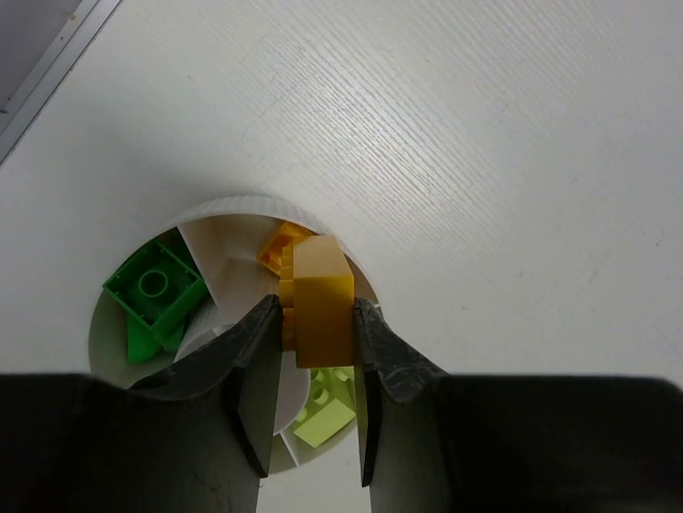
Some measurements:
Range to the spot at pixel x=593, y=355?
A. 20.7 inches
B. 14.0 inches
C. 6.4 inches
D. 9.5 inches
B. 14.0 inches
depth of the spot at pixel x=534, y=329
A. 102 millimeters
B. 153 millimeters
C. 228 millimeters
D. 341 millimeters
D. 341 millimeters
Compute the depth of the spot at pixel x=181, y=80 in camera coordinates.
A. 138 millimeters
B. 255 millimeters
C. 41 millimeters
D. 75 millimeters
B. 255 millimeters
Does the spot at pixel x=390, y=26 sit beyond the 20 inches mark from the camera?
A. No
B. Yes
A. No
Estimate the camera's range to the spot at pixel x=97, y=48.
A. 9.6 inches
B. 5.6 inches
A. 9.6 inches
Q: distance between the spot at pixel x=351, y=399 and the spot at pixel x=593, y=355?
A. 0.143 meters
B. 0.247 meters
B. 0.247 meters
